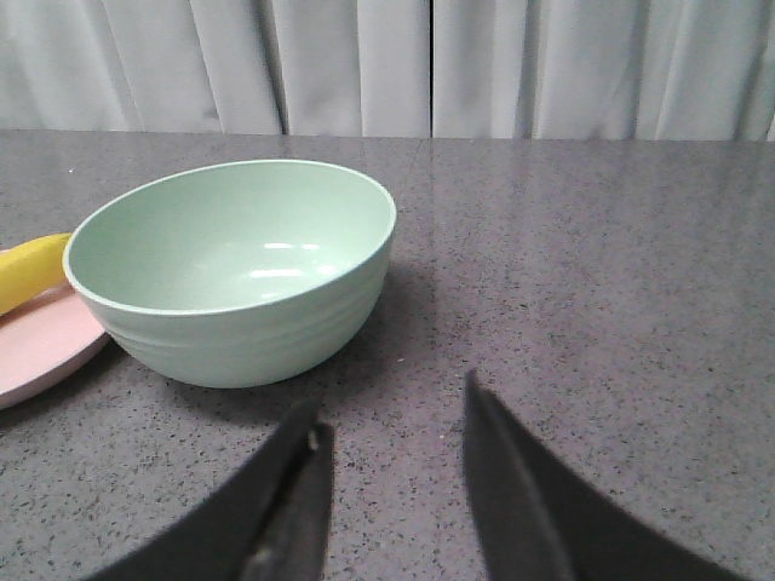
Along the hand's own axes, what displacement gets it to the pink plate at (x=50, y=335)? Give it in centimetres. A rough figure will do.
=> 25 left; 12 down; 30 forward
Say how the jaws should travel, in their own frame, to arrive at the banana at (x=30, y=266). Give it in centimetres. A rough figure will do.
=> 27 left; 8 down; 33 forward
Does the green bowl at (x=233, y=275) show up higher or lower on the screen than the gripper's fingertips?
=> higher
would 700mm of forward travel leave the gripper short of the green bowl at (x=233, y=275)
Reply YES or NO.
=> NO
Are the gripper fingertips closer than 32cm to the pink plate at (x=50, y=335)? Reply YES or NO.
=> NO
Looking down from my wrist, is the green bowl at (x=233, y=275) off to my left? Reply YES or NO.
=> YES
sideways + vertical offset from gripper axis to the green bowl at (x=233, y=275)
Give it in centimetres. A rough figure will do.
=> 12 left; 9 down
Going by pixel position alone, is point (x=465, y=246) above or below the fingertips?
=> above
